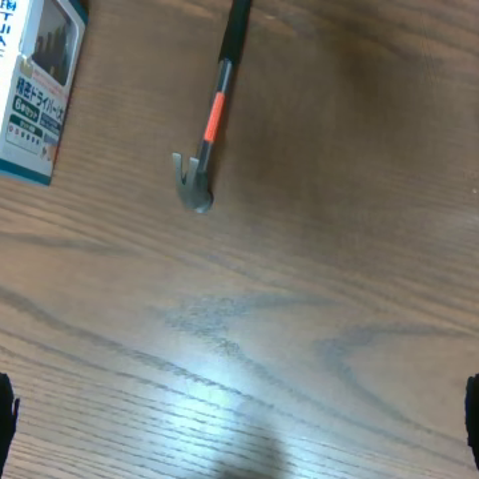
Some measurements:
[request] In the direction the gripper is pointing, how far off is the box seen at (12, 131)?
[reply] I'd say 18.4 cm.
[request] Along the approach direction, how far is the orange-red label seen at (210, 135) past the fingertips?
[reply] Roughly 21.0 cm ahead of the tips.
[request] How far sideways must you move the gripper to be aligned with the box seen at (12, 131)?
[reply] Best guess: 14.1 cm left.
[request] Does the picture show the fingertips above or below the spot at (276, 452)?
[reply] The fingertips appear above the spot at (276, 452) in the picture.
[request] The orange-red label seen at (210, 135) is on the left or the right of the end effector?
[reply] Left, no doubt.
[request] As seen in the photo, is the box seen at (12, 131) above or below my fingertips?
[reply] In the photo, the box seen at (12, 131) is above the fingertips.
